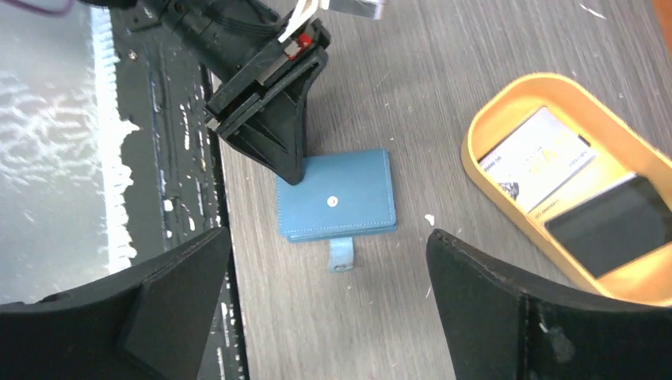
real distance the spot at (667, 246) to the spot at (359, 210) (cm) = 23.6
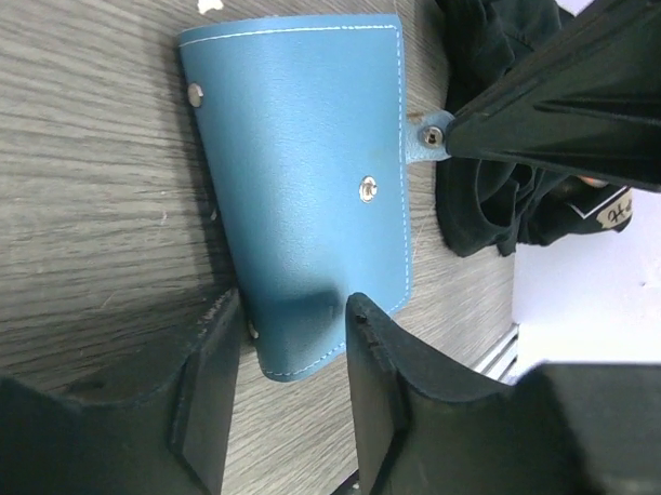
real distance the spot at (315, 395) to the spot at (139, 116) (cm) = 13.4
